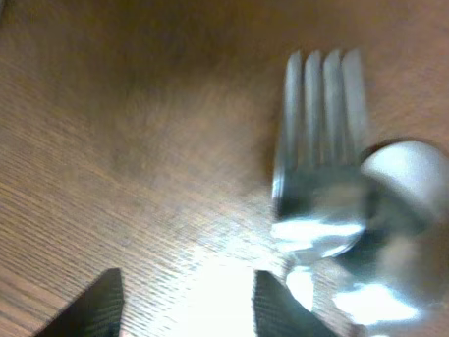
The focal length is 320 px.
### Measure the gap from the fingertips to the fork located at (x=319, y=182). Give it in cm.
5.6 centimeters

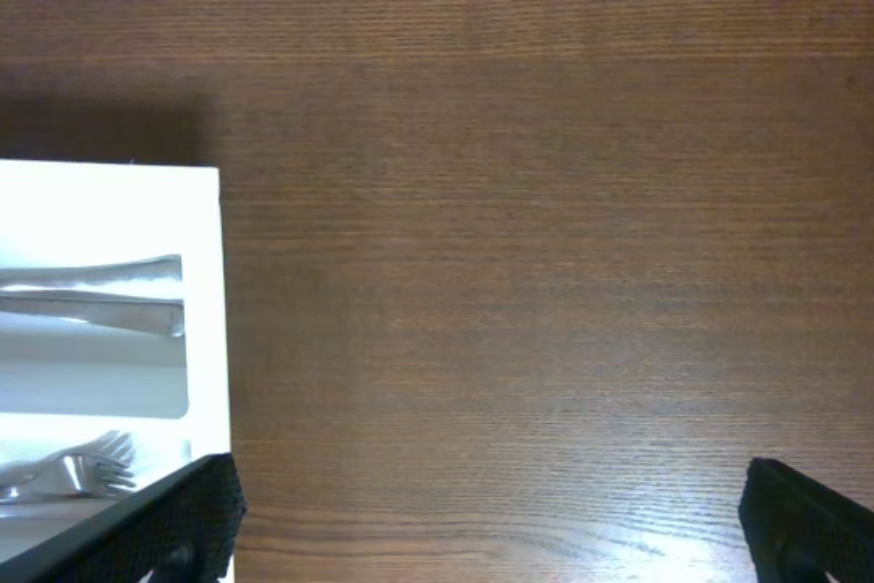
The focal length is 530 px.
### Measure the gap from the fingertips to the fork located at (x=78, y=475). Give it in cm.
30.5 centimeters

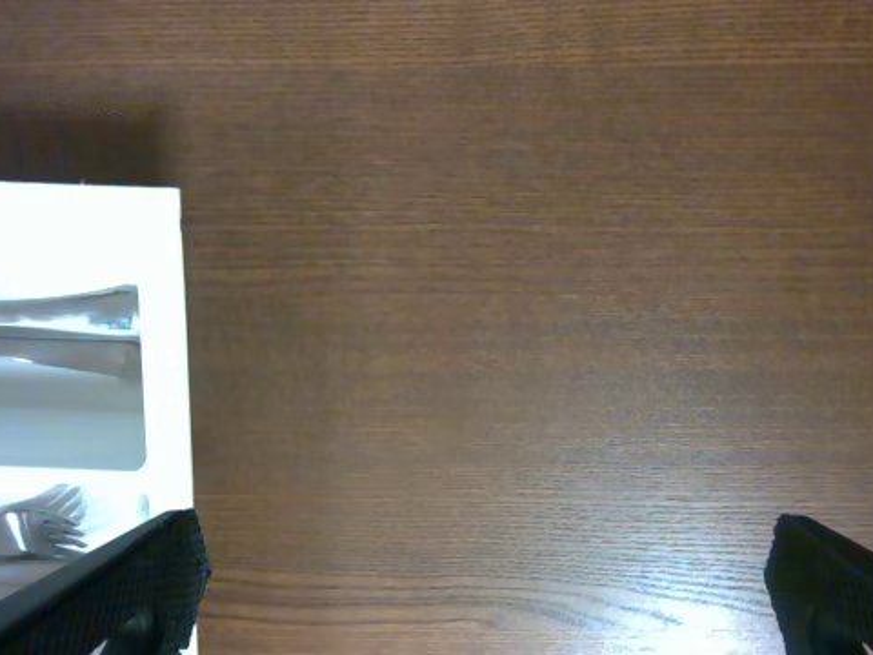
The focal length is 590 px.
### Measure the gap from the fingertips to the fork located at (x=22, y=534). Give it in cm.
30.4 centimeters

